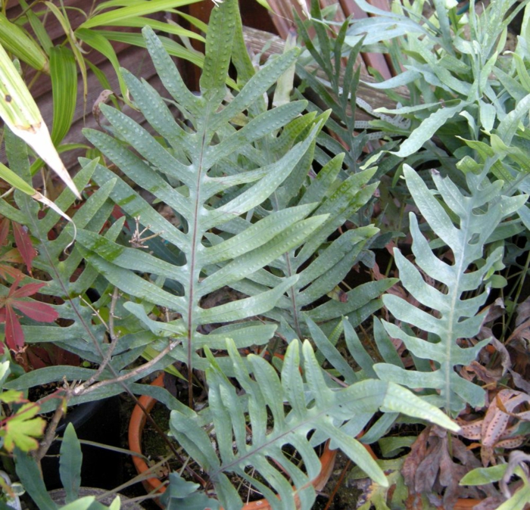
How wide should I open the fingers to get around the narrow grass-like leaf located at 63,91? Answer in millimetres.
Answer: Roughly 34 mm.
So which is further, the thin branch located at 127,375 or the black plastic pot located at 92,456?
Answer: The black plastic pot.
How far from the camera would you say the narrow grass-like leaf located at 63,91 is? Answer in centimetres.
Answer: Roughly 110.4 cm.
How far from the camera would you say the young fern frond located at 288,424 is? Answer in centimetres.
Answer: Roughly 86.6 cm.
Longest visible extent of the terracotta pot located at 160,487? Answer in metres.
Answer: Roughly 0.269 m.
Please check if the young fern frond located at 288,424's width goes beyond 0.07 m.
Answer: Yep.
